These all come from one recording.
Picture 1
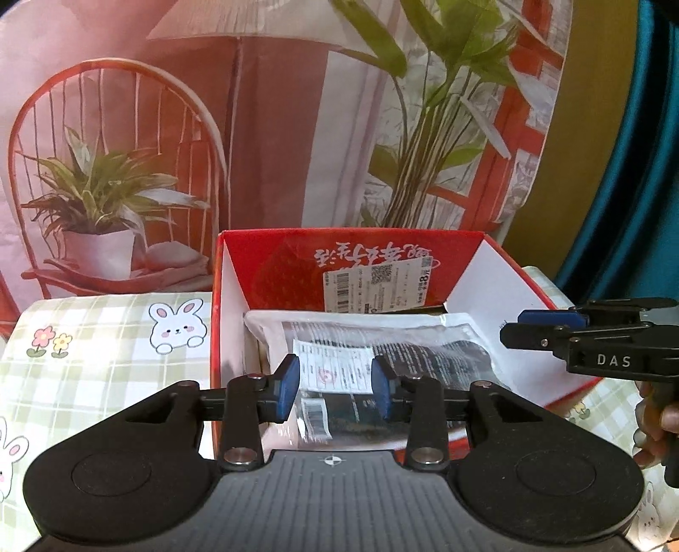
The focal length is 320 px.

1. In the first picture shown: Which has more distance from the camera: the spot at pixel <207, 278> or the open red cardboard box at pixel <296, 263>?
spot at pixel <207, 278>
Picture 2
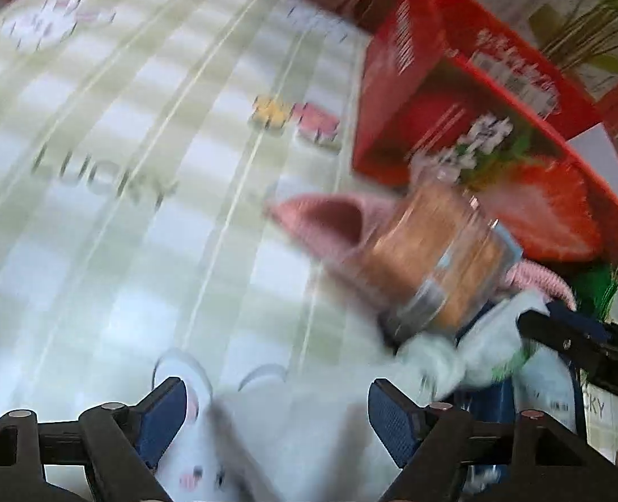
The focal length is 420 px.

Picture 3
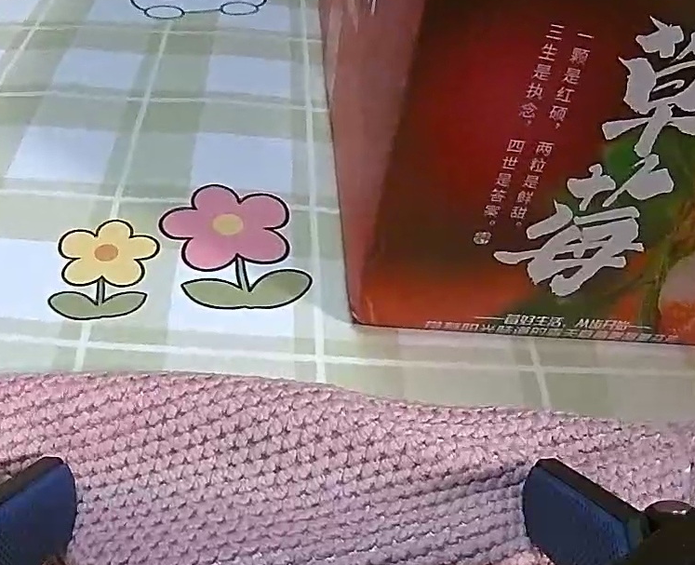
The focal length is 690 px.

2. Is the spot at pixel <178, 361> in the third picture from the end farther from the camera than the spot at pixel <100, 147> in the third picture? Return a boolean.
True
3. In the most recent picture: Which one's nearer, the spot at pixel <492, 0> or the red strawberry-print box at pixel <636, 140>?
spot at pixel <492, 0>
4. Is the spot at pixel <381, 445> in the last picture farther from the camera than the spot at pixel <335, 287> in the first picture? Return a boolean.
False
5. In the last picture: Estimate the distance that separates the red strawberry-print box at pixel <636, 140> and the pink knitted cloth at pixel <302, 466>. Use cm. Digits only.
10.3
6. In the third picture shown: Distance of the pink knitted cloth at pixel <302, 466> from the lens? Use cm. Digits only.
13.3
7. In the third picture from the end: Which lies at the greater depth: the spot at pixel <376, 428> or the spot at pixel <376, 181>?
spot at pixel <376, 181>
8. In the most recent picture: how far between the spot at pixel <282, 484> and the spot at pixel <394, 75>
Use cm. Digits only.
8.8
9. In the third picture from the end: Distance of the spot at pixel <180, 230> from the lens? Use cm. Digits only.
41.3
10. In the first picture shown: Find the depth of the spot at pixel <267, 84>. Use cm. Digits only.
31.6
